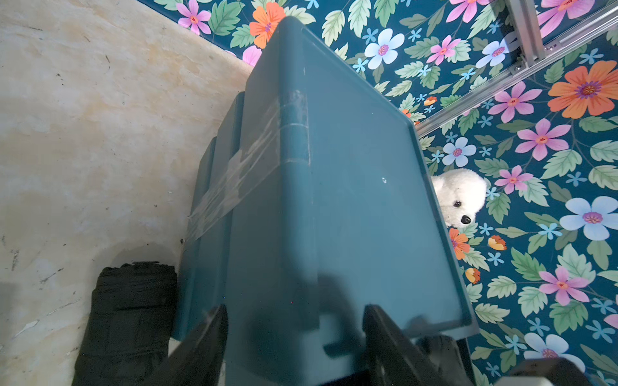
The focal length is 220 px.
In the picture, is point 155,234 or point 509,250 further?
point 509,250

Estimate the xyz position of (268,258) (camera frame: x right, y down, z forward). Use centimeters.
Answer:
(-1.4, 2.8, 9.9)

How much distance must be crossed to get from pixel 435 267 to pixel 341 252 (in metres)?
0.103

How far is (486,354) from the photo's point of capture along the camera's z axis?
57.1 cm

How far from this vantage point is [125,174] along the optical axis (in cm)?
25.6

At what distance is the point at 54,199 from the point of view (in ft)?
0.698

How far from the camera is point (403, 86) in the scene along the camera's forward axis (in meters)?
0.607

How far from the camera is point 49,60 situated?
0.824 feet

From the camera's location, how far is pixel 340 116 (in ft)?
0.525

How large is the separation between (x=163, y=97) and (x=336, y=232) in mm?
340

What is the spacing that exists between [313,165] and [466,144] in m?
0.758

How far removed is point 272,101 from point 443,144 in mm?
773

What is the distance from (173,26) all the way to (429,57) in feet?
1.898

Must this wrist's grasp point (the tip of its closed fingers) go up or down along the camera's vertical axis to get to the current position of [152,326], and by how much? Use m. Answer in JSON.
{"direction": "down", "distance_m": 0.059}

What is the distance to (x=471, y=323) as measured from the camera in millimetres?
166

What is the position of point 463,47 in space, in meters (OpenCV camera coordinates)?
(0.406, -0.338, 0.528)

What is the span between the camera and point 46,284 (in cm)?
19.2

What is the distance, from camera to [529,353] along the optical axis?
51.4 centimetres

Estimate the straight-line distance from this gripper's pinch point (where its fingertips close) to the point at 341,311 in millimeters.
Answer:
19

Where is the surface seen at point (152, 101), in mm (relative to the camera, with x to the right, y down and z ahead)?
(-210, -125, 309)

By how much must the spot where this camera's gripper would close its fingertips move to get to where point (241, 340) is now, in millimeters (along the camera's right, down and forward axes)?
(-27, 15, 8)

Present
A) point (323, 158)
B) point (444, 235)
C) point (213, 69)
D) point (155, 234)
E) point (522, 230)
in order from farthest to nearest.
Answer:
1. point (522, 230)
2. point (213, 69)
3. point (155, 234)
4. point (444, 235)
5. point (323, 158)

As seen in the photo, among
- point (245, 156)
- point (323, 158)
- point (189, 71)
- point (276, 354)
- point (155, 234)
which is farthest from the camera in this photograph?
point (189, 71)

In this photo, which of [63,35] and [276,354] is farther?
[63,35]

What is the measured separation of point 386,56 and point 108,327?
661 mm

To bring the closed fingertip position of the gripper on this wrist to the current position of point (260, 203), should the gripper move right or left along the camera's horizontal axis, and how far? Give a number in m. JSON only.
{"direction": "left", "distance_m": 0.021}
